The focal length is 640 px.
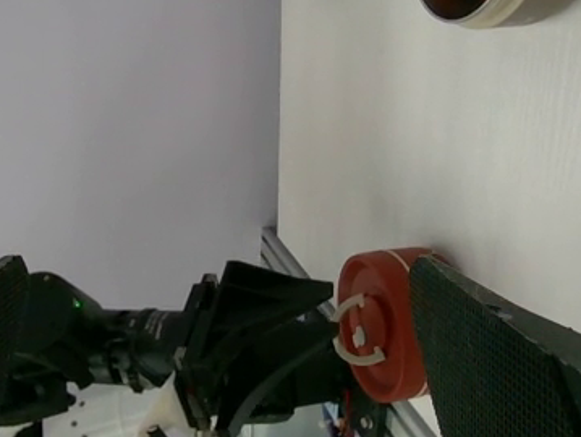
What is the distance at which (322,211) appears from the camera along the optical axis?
748 mm

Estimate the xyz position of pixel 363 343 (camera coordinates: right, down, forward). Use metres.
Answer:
(0.057, 0.100, 0.526)

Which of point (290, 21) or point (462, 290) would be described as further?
point (290, 21)

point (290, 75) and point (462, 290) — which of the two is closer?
point (462, 290)

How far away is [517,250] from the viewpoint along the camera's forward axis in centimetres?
43.0

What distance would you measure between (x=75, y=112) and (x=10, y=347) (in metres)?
0.750

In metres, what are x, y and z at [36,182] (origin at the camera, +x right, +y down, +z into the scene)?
(-0.350, -0.050, 0.843)

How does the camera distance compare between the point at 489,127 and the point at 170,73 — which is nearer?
the point at 489,127

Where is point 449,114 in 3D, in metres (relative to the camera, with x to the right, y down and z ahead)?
(0.117, -0.078, 0.482)

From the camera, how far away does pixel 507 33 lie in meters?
0.409

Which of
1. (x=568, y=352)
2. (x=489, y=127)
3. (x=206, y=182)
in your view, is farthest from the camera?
(x=206, y=182)

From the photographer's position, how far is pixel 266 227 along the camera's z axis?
3.230 feet

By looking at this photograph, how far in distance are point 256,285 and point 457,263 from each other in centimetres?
15.5

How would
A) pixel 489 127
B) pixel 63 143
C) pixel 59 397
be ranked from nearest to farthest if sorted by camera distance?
pixel 489 127, pixel 59 397, pixel 63 143

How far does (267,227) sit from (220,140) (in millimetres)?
160

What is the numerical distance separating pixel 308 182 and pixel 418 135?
0.882 ft

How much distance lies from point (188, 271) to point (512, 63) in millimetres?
664

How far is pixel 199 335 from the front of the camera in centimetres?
42.9

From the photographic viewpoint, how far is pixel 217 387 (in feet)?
1.437

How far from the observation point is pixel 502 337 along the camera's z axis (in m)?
0.104

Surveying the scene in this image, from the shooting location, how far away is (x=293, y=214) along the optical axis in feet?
2.767

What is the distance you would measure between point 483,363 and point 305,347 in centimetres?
38.1

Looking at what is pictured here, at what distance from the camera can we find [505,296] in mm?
448
